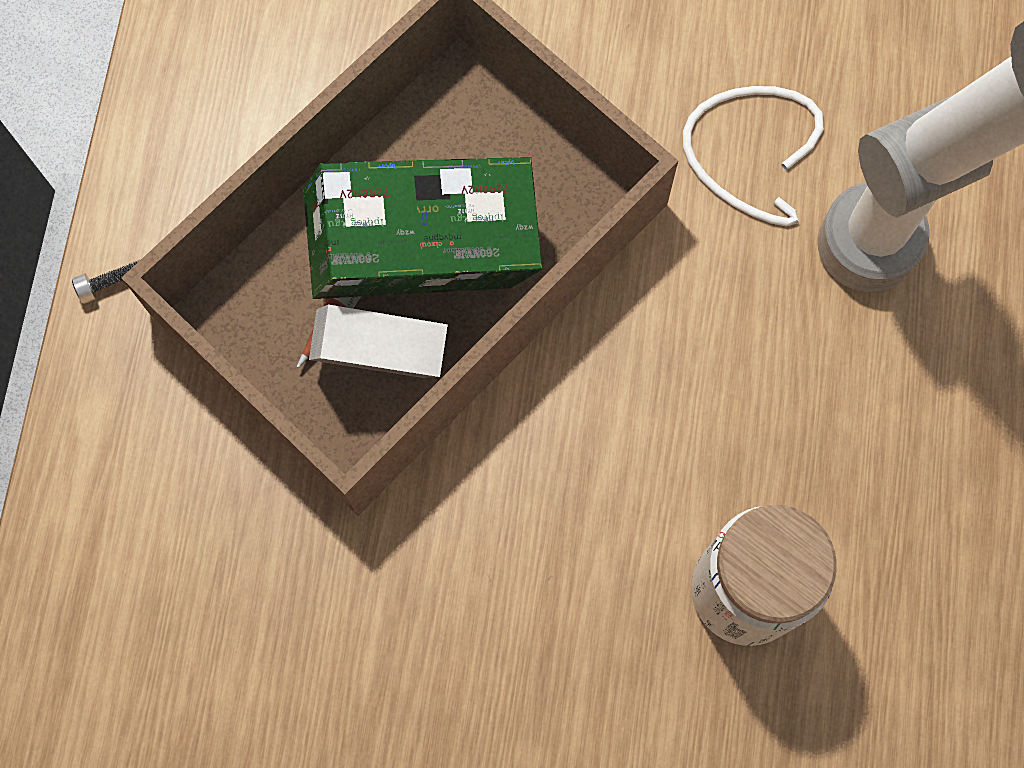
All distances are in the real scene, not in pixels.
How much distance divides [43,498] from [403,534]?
237 millimetres

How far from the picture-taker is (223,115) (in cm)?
104.8

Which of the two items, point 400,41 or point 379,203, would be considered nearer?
point 379,203

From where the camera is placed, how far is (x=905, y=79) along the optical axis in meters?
1.05

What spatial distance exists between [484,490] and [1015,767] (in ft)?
1.23

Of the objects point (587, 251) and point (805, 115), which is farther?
point (805, 115)

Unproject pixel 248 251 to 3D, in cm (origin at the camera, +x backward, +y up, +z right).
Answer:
(-101.9, 9.0, -18.0)

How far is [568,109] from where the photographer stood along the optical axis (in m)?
1.01

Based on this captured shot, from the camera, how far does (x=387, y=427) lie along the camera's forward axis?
986 millimetres

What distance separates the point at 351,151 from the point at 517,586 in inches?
12.70

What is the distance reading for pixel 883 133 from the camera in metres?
0.86

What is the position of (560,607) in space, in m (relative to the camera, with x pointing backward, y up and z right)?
(-0.958, -0.143, 0.031)

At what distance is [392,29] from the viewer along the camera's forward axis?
0.98 metres

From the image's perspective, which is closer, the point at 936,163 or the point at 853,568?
the point at 936,163

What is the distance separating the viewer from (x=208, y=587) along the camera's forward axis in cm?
96.2

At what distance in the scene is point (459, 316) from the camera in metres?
1.01

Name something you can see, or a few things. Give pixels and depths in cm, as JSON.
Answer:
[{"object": "bolt", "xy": [98, 283], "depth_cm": 100.2}]

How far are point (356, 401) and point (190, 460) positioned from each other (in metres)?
0.12
